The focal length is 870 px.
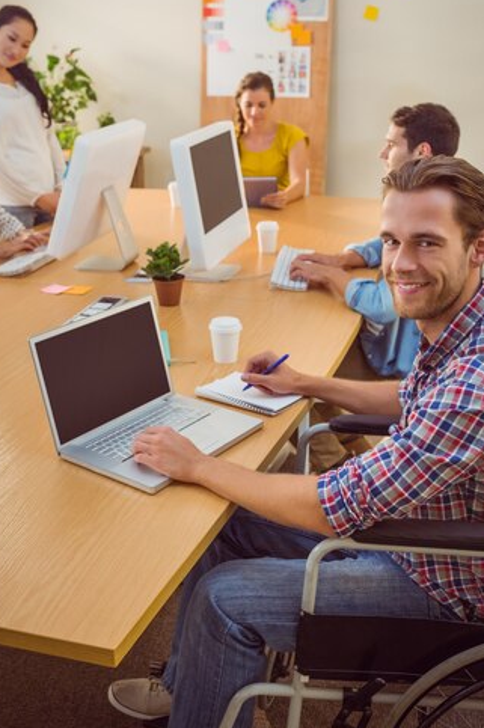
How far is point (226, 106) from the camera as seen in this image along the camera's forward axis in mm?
5238

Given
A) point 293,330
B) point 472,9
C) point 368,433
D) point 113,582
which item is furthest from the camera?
point 472,9

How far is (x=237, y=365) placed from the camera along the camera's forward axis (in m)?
2.02

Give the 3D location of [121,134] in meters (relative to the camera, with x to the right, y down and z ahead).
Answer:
(-0.36, -0.68, 2.56)

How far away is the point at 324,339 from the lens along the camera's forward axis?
2.21 m

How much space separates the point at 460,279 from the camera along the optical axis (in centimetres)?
144

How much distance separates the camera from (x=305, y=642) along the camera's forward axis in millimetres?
1394

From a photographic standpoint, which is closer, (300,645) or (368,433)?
(300,645)

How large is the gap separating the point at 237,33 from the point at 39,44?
1.33 meters

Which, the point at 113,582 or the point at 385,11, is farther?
the point at 385,11

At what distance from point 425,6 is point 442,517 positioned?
409 centimetres

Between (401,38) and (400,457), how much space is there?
13.5 ft

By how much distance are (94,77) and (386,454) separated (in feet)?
15.4

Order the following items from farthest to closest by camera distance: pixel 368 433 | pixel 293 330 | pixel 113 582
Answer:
pixel 293 330, pixel 368 433, pixel 113 582

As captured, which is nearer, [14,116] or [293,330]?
[293,330]

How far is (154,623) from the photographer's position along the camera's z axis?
224 centimetres

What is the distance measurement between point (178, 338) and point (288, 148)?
190 centimetres

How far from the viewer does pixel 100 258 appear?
2853 mm

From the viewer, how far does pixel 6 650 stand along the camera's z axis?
7.07 feet

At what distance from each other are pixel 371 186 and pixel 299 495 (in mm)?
4034

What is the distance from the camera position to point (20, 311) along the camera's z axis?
241 centimetres

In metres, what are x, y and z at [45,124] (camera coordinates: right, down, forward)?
(-0.84, -1.02, 3.69)

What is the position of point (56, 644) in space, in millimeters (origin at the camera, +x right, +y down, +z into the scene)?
(-241, 365, 1150)
